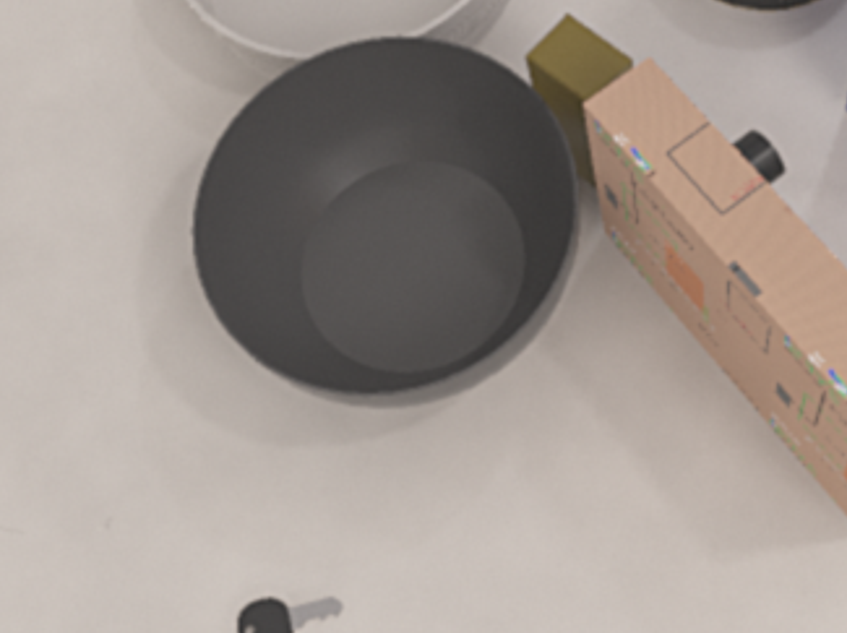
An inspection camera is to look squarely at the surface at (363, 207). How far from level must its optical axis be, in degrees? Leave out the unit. 90
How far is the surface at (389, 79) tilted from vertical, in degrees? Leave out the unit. 16
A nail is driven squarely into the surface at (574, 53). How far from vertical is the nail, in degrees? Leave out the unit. 0
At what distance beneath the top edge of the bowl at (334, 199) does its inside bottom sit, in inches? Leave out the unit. 2.1
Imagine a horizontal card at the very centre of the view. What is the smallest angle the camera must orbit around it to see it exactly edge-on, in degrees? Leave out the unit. 68
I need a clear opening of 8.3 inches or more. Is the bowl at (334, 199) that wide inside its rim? no
